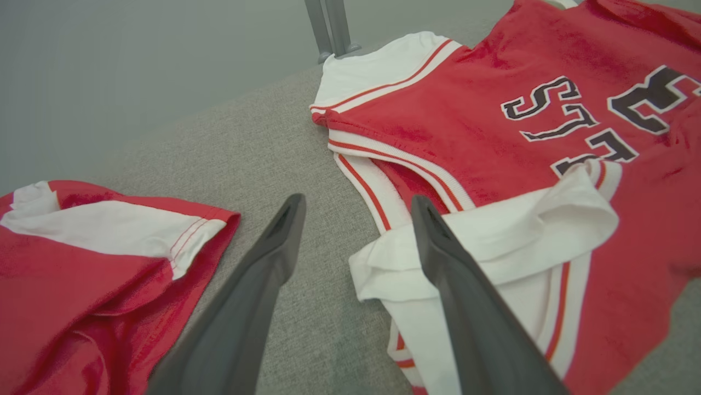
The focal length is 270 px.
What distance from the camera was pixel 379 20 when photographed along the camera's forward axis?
615 mm

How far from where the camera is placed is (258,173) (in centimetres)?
21.9

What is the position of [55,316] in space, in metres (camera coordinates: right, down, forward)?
(-0.157, 0.068, 0.133)

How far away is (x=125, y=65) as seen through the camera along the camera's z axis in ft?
1.624

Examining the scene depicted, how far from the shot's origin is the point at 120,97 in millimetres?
527

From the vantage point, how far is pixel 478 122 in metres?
0.200

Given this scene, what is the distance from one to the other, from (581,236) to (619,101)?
15.0 cm

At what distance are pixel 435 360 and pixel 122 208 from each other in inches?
8.67

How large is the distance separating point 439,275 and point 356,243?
8.9 cm

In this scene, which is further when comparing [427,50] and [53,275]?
[427,50]

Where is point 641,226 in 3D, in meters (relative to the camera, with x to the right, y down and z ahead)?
(0.155, 0.020, 0.135)

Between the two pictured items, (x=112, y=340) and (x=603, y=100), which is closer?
(x=112, y=340)

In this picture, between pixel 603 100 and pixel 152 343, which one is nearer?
pixel 152 343

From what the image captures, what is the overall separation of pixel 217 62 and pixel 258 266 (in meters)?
0.616

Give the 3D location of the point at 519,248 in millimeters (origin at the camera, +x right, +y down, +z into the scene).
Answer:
(80, 28, 124)

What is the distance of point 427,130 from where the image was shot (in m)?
0.201

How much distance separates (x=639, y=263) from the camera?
0.126 m

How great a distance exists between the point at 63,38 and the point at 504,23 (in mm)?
672

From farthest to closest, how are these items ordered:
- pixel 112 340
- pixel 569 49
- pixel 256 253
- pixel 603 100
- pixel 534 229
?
pixel 569 49 → pixel 603 100 → pixel 112 340 → pixel 534 229 → pixel 256 253

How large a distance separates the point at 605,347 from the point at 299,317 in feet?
0.480

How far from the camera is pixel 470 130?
196mm

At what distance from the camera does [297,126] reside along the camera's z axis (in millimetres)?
248

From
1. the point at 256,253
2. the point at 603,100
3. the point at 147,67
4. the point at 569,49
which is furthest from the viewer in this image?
the point at 147,67
